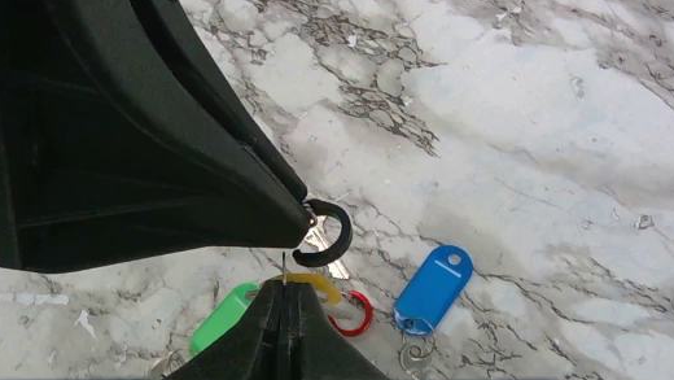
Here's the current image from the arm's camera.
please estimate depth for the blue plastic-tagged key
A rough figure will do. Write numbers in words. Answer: Twenty-four centimetres
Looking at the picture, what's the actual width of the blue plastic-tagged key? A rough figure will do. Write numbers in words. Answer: Two centimetres
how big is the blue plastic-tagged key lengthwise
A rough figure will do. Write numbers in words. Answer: Five centimetres
